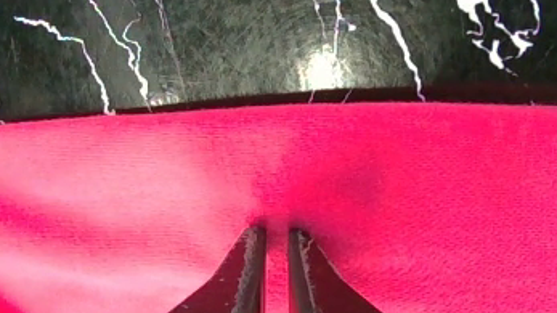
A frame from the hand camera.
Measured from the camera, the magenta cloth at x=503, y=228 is 12.7 centimetres away.
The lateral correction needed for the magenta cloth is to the right.
